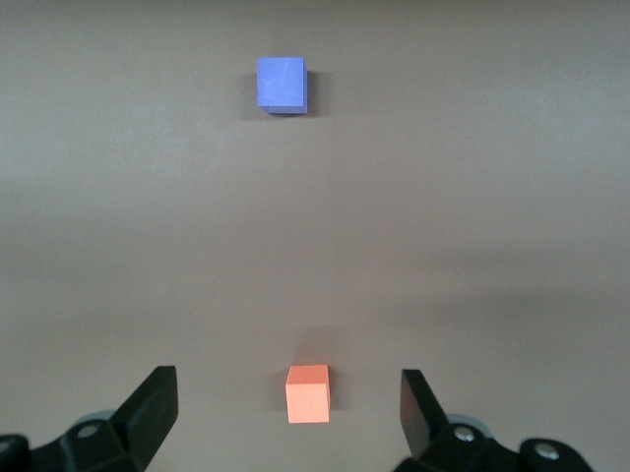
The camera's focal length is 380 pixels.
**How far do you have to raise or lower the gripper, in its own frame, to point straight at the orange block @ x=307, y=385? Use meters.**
It's 0.20 meters down.

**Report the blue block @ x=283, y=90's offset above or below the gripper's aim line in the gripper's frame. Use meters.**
It's 0.21 meters up in the gripper's frame.

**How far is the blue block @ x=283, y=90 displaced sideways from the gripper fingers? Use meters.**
Approximately 0.03 meters to the left.

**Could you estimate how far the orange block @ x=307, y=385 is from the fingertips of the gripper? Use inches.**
About 17 inches from the orange block @ x=307, y=385.

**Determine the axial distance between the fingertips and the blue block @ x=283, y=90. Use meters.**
0.35 meters more.

